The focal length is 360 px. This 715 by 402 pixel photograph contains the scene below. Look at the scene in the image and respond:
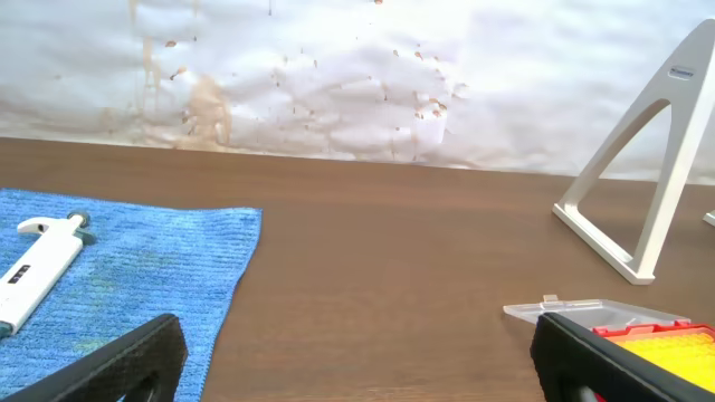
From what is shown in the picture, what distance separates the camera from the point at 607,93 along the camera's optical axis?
638mm

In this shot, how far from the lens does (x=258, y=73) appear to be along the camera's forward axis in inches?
21.59

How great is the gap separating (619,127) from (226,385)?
0.525 m

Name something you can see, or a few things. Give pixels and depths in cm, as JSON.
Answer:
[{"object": "tip box", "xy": [659, 342], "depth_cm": 27.3}, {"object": "pale wall", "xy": [358, 77], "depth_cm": 56.9}, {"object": "cloth", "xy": [156, 278], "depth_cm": 33.3}]

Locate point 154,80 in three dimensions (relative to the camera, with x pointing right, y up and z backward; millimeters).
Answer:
(-289, 180, -534)

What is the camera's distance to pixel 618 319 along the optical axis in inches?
13.87

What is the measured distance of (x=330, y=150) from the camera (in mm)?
619

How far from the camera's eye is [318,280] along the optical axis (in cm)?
36.2

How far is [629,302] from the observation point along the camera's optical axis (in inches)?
15.46

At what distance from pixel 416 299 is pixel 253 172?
31.3 cm

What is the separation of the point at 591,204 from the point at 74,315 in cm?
70.1

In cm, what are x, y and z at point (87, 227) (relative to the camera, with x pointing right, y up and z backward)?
(-27.8, -2.6, -38.1)

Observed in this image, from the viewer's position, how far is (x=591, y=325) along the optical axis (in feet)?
1.114

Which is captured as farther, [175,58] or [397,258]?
[175,58]

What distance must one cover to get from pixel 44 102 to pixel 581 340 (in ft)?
2.283

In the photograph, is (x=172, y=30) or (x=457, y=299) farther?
(x=172, y=30)

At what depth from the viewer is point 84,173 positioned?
480mm

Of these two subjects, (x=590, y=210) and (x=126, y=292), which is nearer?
(x=126, y=292)
